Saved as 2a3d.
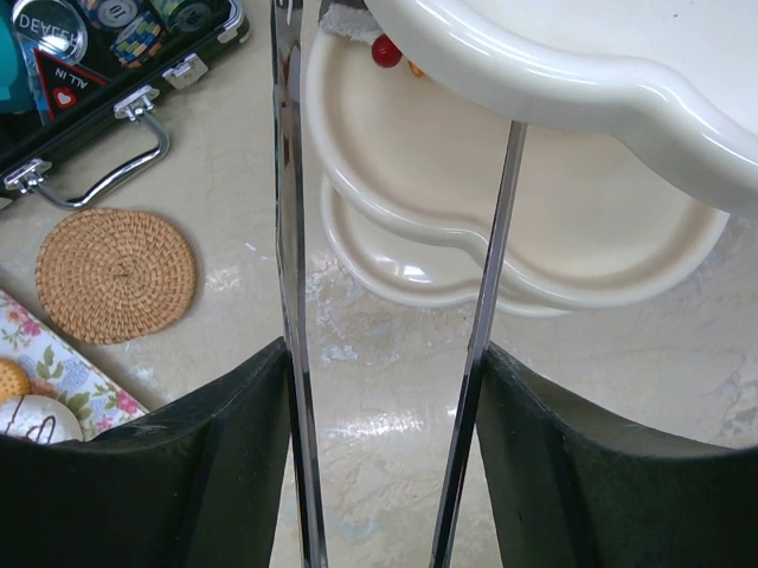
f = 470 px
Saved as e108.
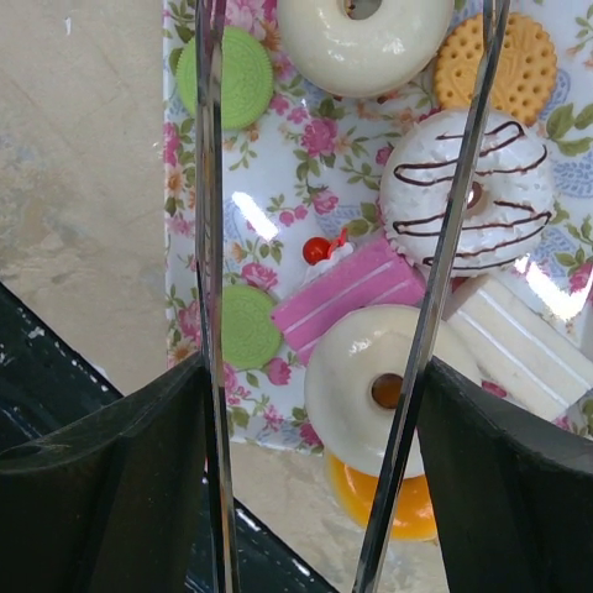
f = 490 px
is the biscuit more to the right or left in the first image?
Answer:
left
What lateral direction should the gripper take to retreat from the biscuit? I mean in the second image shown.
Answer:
left
